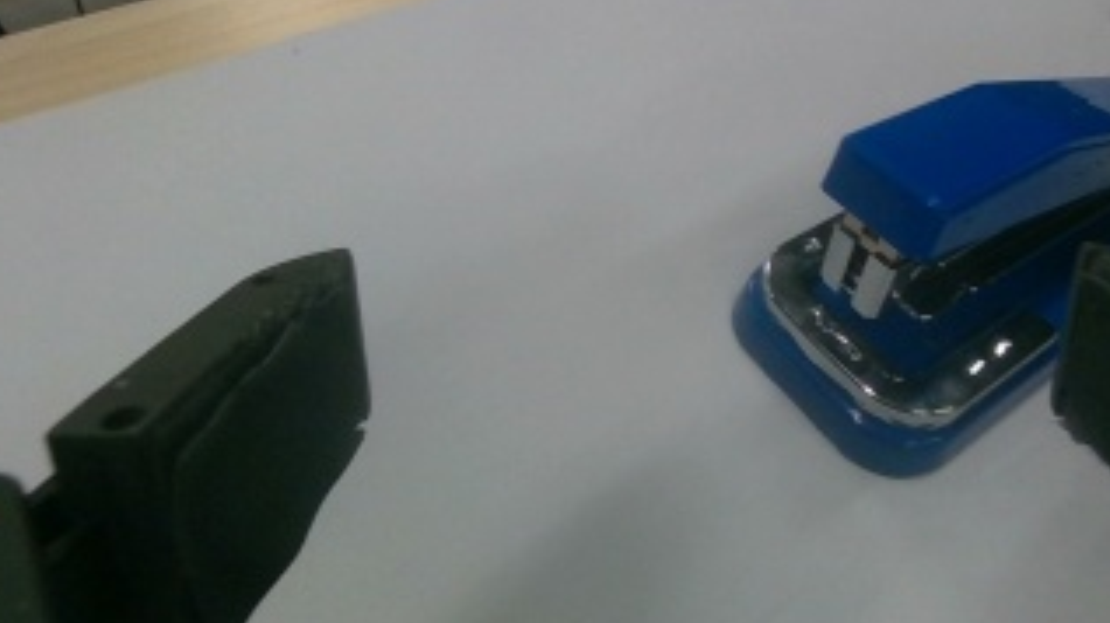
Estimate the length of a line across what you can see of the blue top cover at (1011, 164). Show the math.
Real size ≈ 2.7 cm
Opposite edges: (980, 86), (1032, 216)
Apparent size = √((1032 - 980)² + (216 - 86)²) = 140 px
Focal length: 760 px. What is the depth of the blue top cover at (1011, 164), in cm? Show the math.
Depth = focal length · real size / apparent size = 760 · 2.7 / 140 = 14.7 cm
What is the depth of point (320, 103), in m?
0.235
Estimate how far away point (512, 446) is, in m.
0.157
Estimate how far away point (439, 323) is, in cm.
17.9
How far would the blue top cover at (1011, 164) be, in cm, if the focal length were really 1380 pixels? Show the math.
Depth = focal length · real size / apparent size = 1380 · 2.7 / 140 = 26.6 cm
